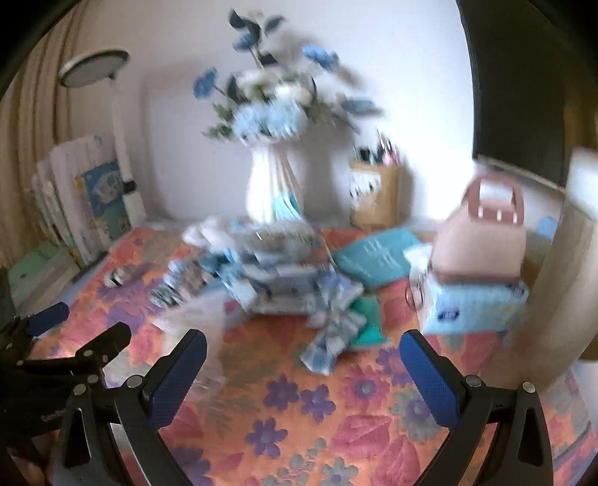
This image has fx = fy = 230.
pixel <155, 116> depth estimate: 36.9 centimetres.
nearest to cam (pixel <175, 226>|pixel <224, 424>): Pixel <224, 424>.
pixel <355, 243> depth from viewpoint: 32.0 centimetres.
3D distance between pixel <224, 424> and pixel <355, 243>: 27.3 centimetres.
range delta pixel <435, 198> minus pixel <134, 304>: 16.4 centimetres.
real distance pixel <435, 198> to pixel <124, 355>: 59.1 centimetres.
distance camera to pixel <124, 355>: 18.5 centimetres.
